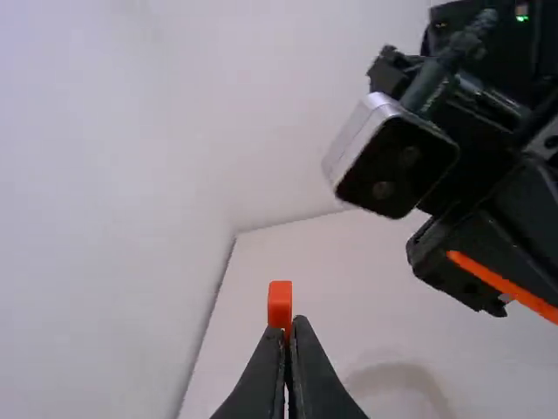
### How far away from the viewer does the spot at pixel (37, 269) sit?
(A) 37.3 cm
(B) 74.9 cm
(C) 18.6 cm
A

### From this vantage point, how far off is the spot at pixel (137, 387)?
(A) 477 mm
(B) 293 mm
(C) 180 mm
A

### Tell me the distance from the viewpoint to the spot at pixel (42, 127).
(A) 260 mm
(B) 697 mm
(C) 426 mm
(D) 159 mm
C

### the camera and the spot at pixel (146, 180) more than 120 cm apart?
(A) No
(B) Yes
A

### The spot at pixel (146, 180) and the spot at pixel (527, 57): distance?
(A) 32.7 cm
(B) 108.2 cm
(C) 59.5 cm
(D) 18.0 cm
C

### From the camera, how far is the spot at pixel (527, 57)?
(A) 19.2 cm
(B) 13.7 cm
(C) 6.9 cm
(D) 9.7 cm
A

